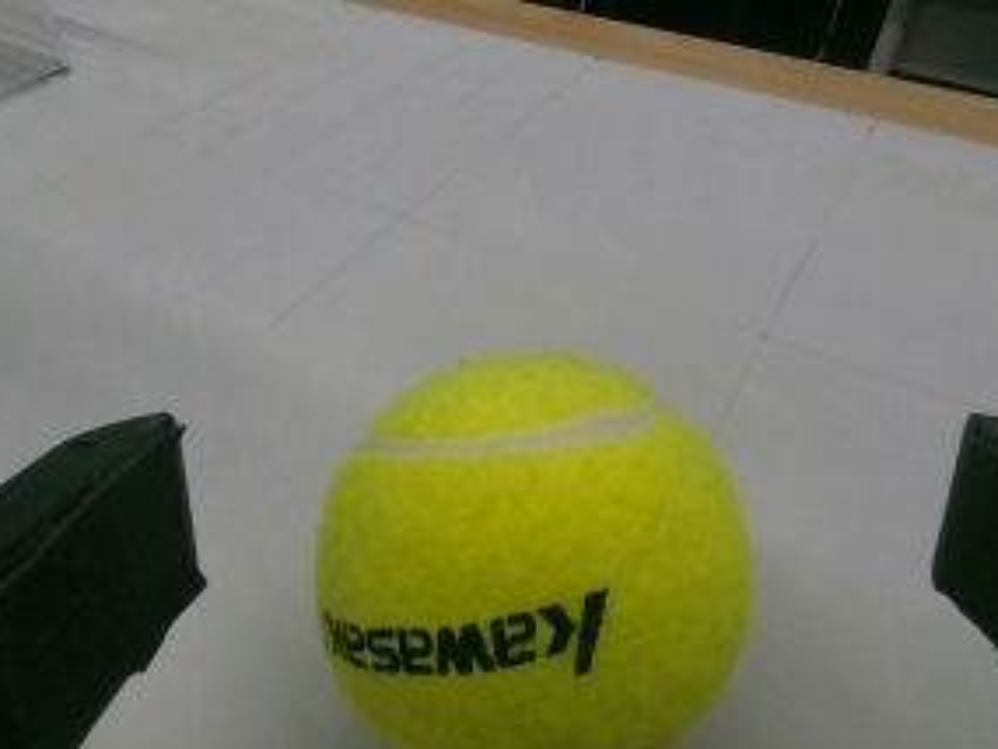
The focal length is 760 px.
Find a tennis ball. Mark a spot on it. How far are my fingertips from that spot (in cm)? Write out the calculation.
Where the fingertips would meet: pixel (559, 464), depth ≈ 11.2 cm
Tennis ball: pixel (534, 575), depth ≈ 8.9 cm
Ahead = object depth − fingertip depth = 8.9 − 11.2 = -2.3 cm
Right of the fingertips ≈ -0.5 cm
Down from the fingertips ≈ 1.2 cm
Straight-line distance = √(ahead² + right² + down²) = √((-2.3)² + (-0.5)² + 1.2²) = 2.6 cm
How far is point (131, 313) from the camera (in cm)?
21.5
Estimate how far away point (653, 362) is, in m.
0.199
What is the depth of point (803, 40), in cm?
136.7
